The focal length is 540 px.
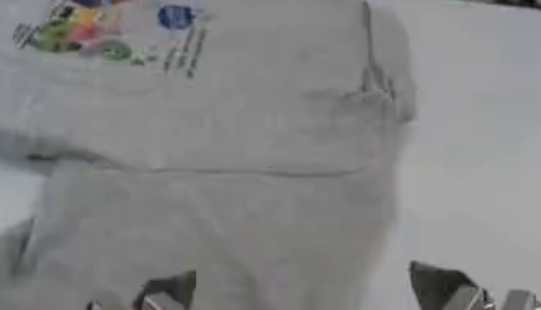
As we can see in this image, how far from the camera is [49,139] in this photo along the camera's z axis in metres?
0.338

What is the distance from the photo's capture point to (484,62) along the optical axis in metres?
0.509

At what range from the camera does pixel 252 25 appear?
1.698ft

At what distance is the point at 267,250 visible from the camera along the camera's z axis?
283 millimetres

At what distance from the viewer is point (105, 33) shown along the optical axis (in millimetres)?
470

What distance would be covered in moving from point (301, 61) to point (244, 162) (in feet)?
0.515

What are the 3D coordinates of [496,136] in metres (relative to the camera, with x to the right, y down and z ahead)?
(0.170, -0.014, 0.401)

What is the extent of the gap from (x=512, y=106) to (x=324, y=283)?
0.878 feet

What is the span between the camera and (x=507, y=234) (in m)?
0.313

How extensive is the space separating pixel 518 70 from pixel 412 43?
0.339ft

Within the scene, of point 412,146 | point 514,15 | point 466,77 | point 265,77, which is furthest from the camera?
point 514,15

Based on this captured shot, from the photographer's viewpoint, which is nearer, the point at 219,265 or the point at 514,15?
the point at 219,265

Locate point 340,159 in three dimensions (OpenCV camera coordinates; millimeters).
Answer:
(46, 3, 355)

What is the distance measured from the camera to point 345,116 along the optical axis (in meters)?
0.400

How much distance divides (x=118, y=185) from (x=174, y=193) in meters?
0.032

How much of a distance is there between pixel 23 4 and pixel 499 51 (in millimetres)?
455

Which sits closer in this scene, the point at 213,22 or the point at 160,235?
the point at 160,235

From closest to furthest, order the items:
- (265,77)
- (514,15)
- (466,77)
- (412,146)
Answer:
(412,146) < (265,77) < (466,77) < (514,15)

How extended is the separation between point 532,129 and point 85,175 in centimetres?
32.9

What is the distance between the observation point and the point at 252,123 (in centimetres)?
37.8

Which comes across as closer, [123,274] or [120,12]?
[123,274]

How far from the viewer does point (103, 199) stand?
0.984 feet

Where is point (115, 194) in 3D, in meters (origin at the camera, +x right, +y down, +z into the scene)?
(-0.086, 0.022, 0.304)
